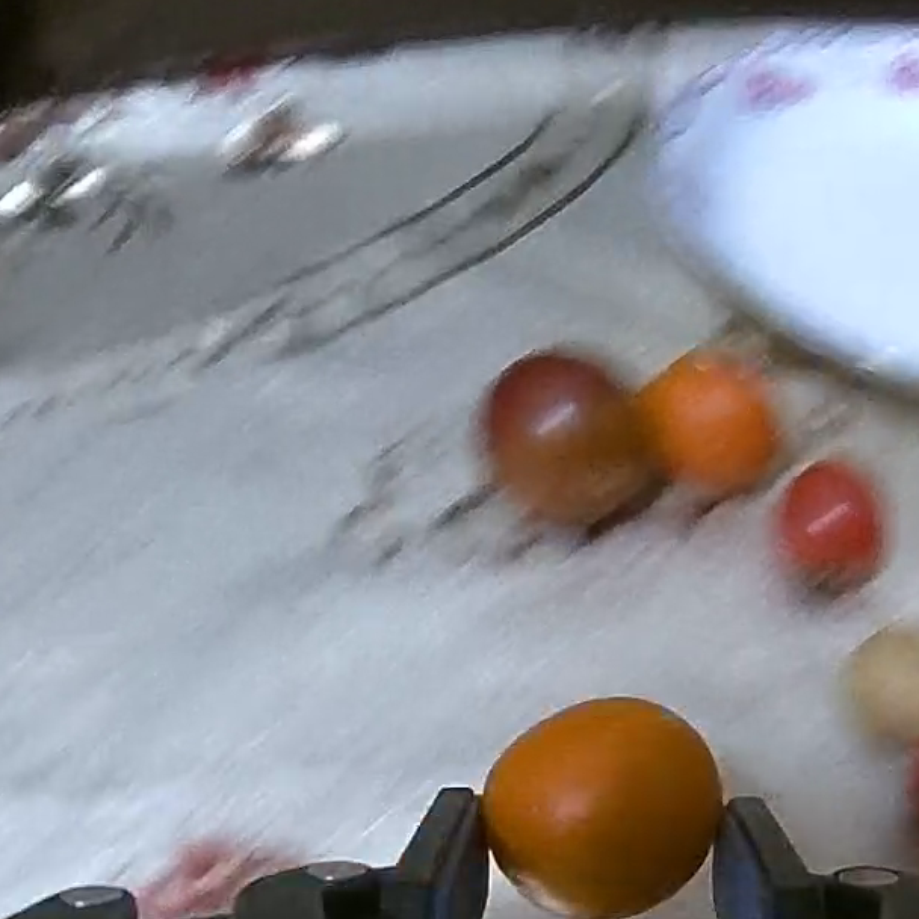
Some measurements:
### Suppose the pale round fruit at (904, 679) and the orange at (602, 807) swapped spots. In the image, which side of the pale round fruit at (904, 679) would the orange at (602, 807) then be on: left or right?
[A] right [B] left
[A]

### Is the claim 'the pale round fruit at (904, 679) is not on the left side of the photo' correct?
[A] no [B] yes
[B]

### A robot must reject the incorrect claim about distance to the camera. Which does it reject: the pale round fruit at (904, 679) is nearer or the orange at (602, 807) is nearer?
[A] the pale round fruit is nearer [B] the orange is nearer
[A]

